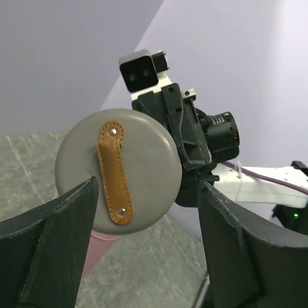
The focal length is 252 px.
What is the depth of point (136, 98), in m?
0.308
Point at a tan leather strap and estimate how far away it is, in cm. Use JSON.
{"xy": [114, 172], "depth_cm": 19.4}
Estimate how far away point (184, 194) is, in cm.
38.5
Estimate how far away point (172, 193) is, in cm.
20.4
